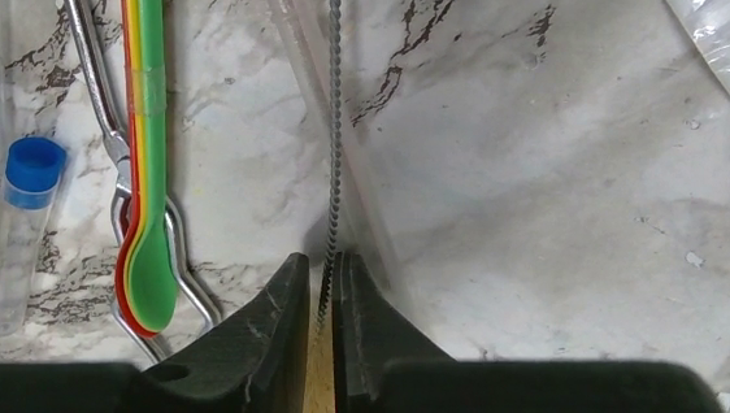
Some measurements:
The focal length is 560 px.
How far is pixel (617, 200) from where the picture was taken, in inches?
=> 5 inches
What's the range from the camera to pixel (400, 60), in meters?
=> 0.12 meters
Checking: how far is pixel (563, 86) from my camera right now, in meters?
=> 0.11 meters
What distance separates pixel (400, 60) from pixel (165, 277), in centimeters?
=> 9 centimeters
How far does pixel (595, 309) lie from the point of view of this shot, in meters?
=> 0.15 meters
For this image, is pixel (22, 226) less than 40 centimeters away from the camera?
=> yep
